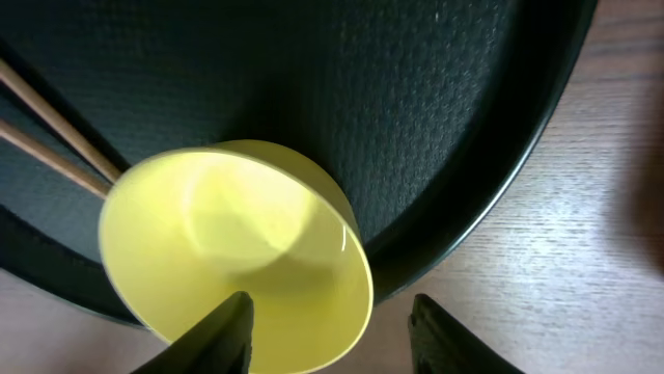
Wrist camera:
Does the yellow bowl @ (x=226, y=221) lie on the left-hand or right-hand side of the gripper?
I'd say left.

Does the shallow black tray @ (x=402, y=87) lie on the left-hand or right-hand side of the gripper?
I'd say right.

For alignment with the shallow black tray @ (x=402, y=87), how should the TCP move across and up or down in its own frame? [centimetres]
Move 3.1 centimetres right and 5.0 centimetres up.

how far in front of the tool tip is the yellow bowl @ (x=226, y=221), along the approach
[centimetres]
Approx. 8.5 centimetres.

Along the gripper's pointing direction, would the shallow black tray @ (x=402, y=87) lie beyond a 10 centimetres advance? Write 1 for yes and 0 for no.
0

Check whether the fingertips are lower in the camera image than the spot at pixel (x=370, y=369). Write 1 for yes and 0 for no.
0.

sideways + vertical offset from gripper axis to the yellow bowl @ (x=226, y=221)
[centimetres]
Move the gripper 5.6 centimetres left and 2.2 centimetres down.

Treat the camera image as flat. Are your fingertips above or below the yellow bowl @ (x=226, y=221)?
In the camera image, the fingertips are below the yellow bowl @ (x=226, y=221).

